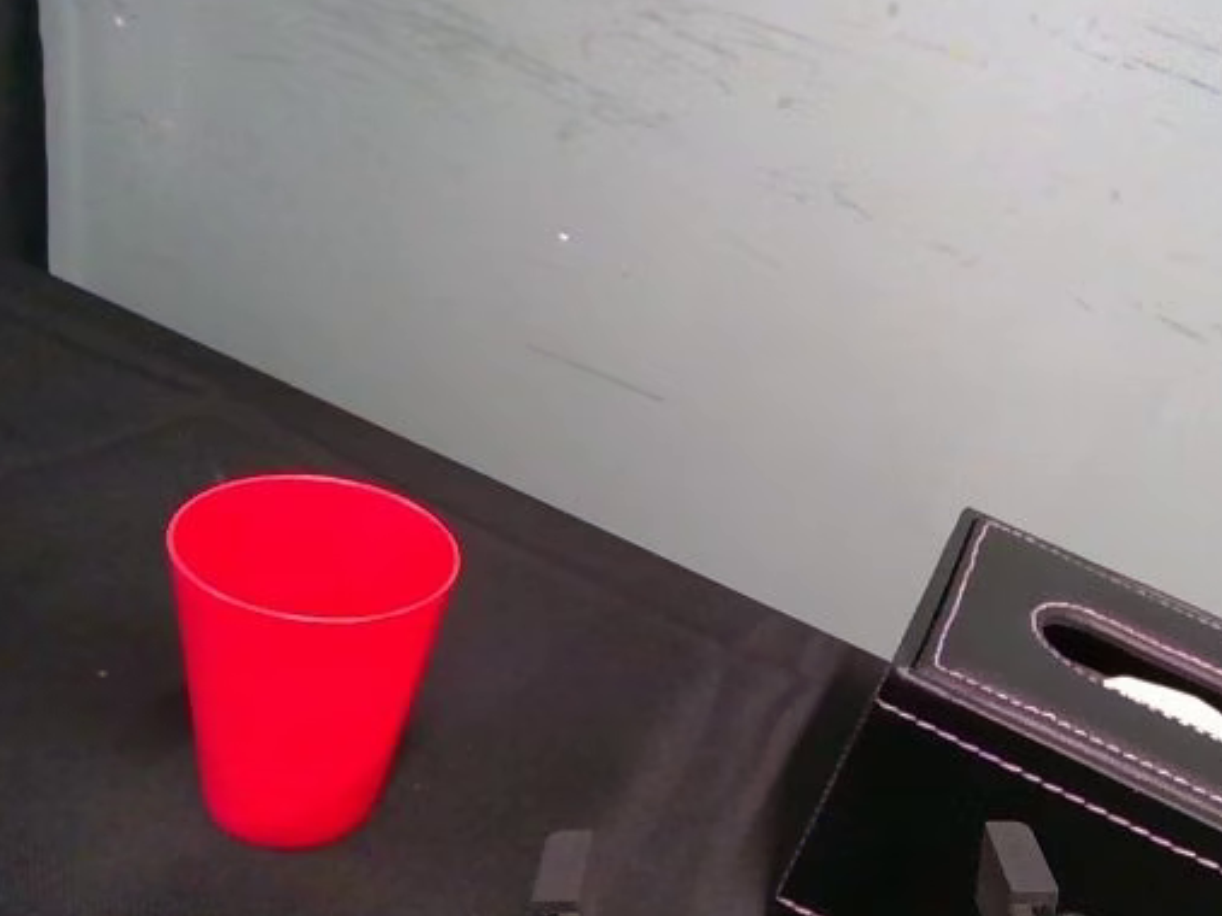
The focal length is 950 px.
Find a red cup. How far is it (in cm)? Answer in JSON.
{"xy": [312, 656], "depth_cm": 20.3}
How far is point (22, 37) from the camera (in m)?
0.722
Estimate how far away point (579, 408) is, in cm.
74.8
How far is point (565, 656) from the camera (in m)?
0.353
